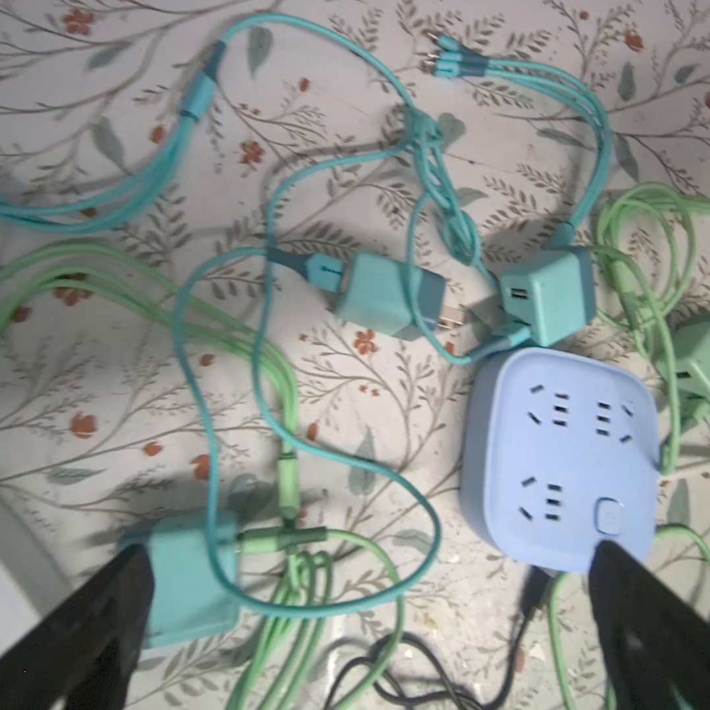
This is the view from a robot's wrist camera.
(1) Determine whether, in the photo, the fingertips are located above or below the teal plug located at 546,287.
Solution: below
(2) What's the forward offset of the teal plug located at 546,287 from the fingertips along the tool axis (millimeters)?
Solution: 144 millimeters
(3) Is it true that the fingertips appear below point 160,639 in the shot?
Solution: no
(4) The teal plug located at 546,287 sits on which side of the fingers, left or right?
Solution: right
